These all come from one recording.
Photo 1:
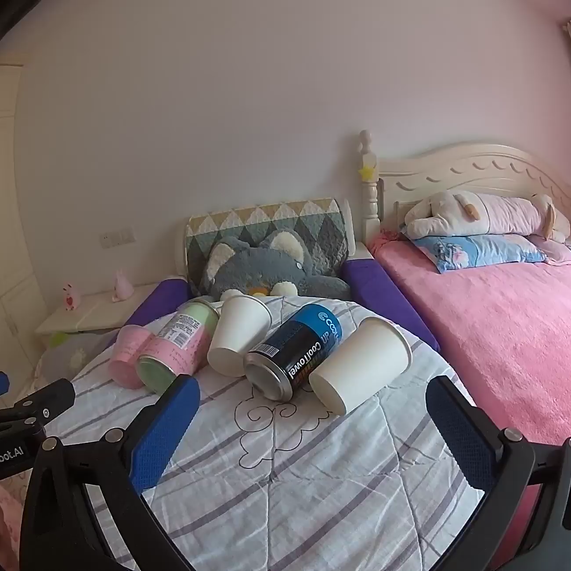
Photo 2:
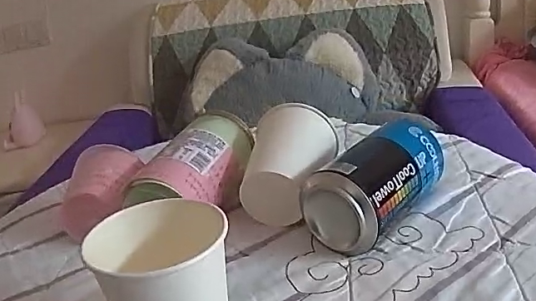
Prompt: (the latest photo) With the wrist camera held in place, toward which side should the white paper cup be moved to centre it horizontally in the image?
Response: right

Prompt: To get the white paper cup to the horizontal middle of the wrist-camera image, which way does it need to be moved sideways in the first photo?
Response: left

